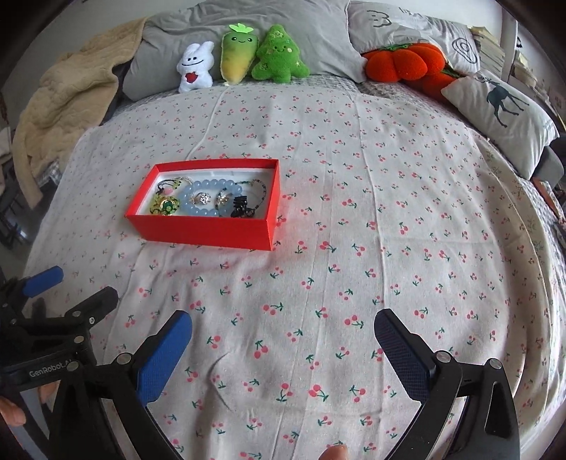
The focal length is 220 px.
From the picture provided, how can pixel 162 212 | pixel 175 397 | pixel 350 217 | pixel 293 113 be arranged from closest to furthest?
pixel 175 397, pixel 162 212, pixel 350 217, pixel 293 113

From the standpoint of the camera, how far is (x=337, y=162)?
0.315 metres

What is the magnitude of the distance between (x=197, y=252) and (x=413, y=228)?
273 millimetres

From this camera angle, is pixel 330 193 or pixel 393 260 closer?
pixel 393 260

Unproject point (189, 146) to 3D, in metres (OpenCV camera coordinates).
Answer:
(-0.176, -0.191, 0.346)

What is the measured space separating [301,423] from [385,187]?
30.6 cm

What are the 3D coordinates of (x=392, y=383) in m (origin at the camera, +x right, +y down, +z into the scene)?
(0.101, 0.125, 0.157)

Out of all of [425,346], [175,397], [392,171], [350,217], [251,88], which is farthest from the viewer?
[251,88]

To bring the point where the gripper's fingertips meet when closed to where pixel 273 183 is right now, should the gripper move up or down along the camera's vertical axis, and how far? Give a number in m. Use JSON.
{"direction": "up", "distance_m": 0.105}

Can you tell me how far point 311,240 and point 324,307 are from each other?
7.8 centimetres

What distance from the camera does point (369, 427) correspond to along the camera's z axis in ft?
0.441

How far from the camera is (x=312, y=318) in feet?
0.647

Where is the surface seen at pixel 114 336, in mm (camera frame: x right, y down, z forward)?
(-198, 101, 181)

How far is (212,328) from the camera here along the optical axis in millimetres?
196

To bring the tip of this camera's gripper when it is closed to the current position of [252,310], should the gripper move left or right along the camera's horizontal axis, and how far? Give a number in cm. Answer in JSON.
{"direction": "left", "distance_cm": 3.2}

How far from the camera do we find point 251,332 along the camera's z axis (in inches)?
7.64

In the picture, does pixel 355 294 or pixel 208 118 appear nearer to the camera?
pixel 355 294

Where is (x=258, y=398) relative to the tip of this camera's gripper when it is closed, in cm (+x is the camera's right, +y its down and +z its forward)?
(-2.3, 9.0, 2.4)

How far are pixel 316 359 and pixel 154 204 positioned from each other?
237mm

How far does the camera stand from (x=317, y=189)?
0.282 m

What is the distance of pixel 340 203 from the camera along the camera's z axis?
27.1cm

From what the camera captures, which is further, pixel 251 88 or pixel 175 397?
pixel 251 88

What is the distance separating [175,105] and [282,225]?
0.421m

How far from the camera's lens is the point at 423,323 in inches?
7.32

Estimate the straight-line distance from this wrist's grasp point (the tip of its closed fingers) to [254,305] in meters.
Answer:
0.087

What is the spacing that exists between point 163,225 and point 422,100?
75.5 cm

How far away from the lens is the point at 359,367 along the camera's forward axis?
17.0 centimetres
